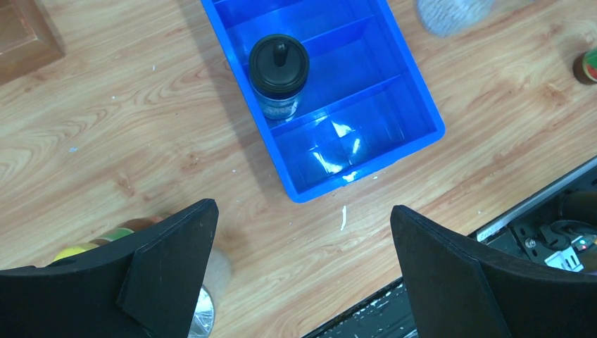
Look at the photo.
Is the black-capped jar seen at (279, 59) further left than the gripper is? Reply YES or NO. YES
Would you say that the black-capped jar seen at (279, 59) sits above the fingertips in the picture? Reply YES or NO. YES.
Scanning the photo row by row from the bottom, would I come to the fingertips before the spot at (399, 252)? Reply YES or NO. NO.
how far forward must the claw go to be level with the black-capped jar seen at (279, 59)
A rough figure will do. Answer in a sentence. To be level with the black-capped jar seen at (279, 59), the gripper must still advance 19 cm.
